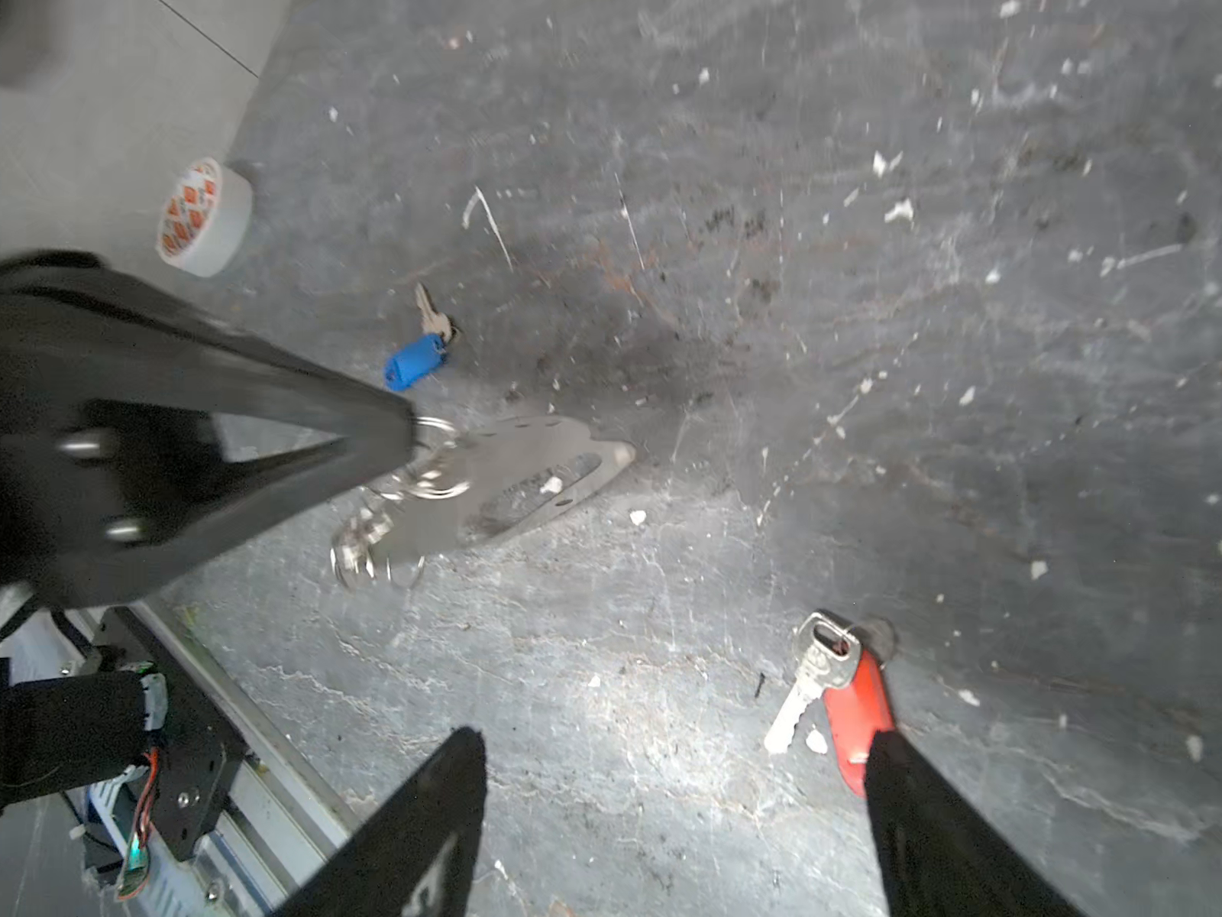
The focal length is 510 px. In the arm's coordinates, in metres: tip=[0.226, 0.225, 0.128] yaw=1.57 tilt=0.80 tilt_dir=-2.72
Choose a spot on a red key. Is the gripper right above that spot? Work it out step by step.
Red key: pixel (860, 714)
Spot straight below the gripper: (792, 668)
Offset right in the picture ~ 0.024 m
Offset up in the picture ~ -0.014 m
Picture right, in the arm's axes = (cos(yaw), sin(yaw)) = (cos(1.57), sin(1.57)) = (0.001, 1.000)
Picture up, in the arm's axes = (-sin(yaw), cos(yaw)) = (-1.000, 0.001)
Move = offset right * picture right + offset up * picture up = 0.024 * (0.001, 1.000) + (-0.014) * (-1.000, 0.001) = (0.014, 0.024) m
Target = tip + move = (0.226, 0.225) + (0.014, 0.024) = (0.240, 0.249) m
Distance to move = sqrt(0.014**2 + 0.024**2) = 0.028 m
Lined up (within 0.02 m)? 0.028 >= 0.02, so no
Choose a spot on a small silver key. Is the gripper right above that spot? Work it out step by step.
Small silver key: pixel (829, 647)
Spot straight below the gripper: (792, 668)
Offset right in the picture ~ 0.015 m
Offset up in the picture ~ 0.007 m
Picture right, in the arm's axes = (cos(yaw), sin(yaw)) = (cos(1.57), sin(1.57)) = (0.001, 1.000)
Picture up, in the arm's axes = (-sin(yaw), cos(yaw)) = (-1.000, 0.001)
Move = offset right * picture right + offset up * picture up = 0.015 * (0.001, 1.000) + 0.007 * (-1.000, 0.001) = (-0.007, 0.015) m
Target = tip + move = (0.226, 0.225) + (-0.007, 0.015) = (0.219, 0.240) m
Distance to move = sqrt((-0.007)**2 + 0.015**2) = 0.017 m
Lined up (within 0.02 m)? 0.017 < 0.02, so yes
